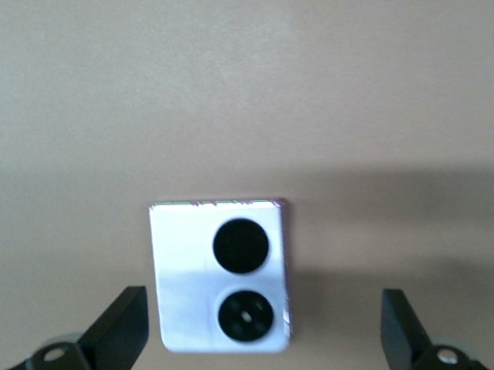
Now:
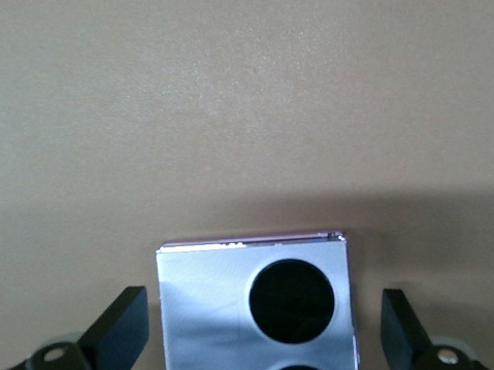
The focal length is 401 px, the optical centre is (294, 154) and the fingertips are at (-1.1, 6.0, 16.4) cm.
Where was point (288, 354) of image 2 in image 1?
[238, 280]
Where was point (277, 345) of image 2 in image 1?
[231, 275]
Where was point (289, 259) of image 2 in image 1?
[239, 218]
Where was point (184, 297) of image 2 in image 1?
[168, 241]
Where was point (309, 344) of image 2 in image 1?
[253, 277]
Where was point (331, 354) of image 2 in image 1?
[268, 284]
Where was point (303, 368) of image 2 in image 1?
[248, 291]
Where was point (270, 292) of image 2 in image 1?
[227, 238]
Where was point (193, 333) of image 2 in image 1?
[174, 267]
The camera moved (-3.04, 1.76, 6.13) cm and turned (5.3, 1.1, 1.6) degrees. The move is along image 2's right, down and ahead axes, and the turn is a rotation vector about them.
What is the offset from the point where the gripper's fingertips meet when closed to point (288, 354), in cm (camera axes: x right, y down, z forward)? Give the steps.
In image 1: (238, 280)
Lens distortion: small
Corrected for the turn = (238, 280) rotated by (-5.3, -1.1, -1.6) degrees = (232, 324)
Parallax in x = 232 - 288 = -56 px
Pixels from centre = 232 - 294 = -62 px
Depth = (focal length * move right - pixels from centre * move ahead) / parallax = (401 * (-3.04) - (-62) * 6.13) / (-56) = (-1219.04 - (-380.06)) / (-56) = -838.98 / (-56) = 15.0 cm
Right of the camera = (x - centre x) * depth / focal length = (288 - 294) * 15.0 / 401 = -0.2 cm
Down from the camera = (y - centre y) * depth / focal length = (354 - 154) * 15.0 / 401 = 7.5 cm
From the fingertips = (right, down, depth) - fingertips = (-0.2, 7.5, 15.0) - (-1.1, 6.0, 16.4) = (0.9, 1.5, -1.4) cm
Would the fingertips close on that exact spot? maybe
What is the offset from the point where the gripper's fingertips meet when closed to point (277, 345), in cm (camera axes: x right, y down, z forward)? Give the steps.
In image 1: (231, 275)
Lens distortion: small
Corrected for the turn = (231, 275) rotated by (-5.3, -1.1, -1.6) degrees = (225, 319)
Parallax in x = 225 - 277 = -52 px
Pixels from centre = 225 - 294 = -69 px
Depth = (focal length * move right - pixels from centre * move ahead) / parallax = (401 * (-3.04) - (-69) * 6.13) / (-52) = (-1219.04 - (-422.97)) / (-52) = -796.07 / (-52) = 15.3 cm
Right of the camera = (x - centre x) * depth / focal length = (277 - 294) * 15.3 / 401 = -0.6 cm
Down from the camera = (y - centre y) * depth / focal length = (345 - 154) * 15.3 / 401 = 7.3 cm
From the fingertips = (right, down, depth) - fingertips = (-0.6, 7.3, 15.3) - (-1.1, 6.0, 16.4) = (0.5, 1.3, -1.1) cm
Would the fingertips close on that exact spot? maybe
